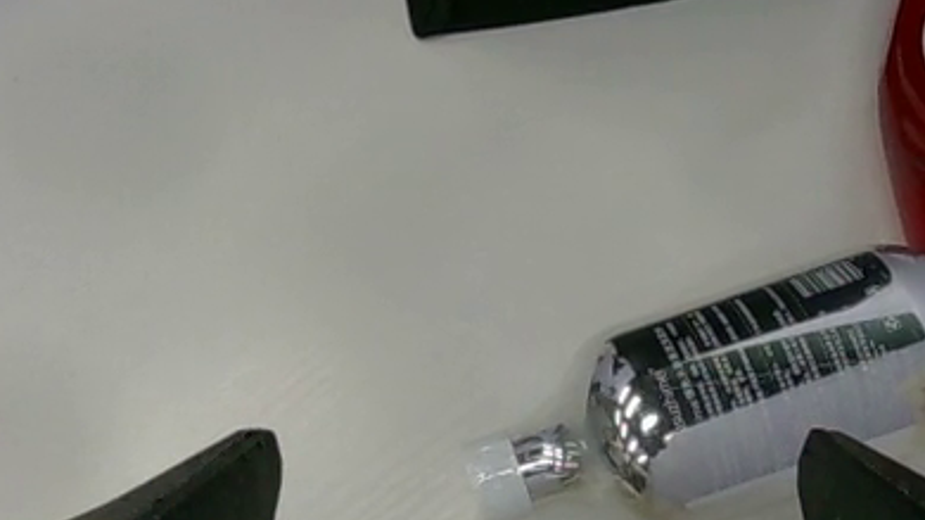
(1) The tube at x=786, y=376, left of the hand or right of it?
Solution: Right
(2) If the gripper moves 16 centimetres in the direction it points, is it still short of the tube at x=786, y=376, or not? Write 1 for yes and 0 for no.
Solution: 0
